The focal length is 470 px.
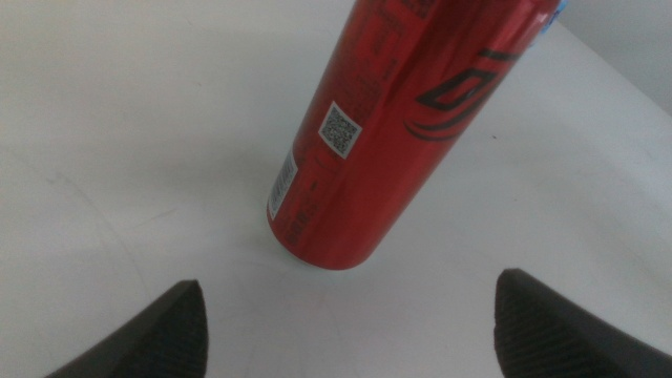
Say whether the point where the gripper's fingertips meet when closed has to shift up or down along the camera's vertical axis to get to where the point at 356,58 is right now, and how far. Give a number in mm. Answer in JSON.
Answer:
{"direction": "up", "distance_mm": 75}

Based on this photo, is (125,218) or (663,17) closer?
(125,218)

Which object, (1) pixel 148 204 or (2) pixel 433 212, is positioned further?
(2) pixel 433 212

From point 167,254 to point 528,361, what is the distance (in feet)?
0.49

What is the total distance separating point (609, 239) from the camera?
1.141 ft

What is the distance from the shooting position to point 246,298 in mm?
202

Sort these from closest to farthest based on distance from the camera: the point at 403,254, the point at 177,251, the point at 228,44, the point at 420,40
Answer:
the point at 420,40 < the point at 177,251 < the point at 403,254 < the point at 228,44

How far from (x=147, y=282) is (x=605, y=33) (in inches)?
30.51

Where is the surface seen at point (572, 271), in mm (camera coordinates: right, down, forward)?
(151, 53, 305)

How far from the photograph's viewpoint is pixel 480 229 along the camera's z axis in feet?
0.98

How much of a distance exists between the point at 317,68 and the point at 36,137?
0.672ft

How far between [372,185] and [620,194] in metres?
0.32

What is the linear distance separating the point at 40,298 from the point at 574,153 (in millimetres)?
421

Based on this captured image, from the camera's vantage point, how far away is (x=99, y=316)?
171 mm

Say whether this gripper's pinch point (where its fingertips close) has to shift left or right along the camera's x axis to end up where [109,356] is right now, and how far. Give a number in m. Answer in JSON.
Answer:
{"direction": "left", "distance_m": 0.043}

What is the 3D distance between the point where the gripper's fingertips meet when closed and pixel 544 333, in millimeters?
45

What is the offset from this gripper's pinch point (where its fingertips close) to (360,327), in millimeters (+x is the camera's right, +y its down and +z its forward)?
(7, 31, 95)

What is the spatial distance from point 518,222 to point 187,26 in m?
0.26

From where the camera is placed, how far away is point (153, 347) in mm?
89

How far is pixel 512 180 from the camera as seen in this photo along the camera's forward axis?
35.7 centimetres

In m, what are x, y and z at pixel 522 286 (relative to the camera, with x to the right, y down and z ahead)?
(0.042, 0.022, 0.106)

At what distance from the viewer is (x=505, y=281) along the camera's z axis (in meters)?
0.11

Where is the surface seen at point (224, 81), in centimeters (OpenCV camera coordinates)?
(-7.1, -6.9, 30.4)

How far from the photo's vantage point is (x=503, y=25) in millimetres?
139

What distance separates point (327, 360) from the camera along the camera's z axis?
0.20m

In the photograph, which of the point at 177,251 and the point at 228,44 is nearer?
the point at 177,251

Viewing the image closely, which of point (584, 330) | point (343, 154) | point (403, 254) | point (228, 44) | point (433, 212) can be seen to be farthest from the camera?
point (228, 44)
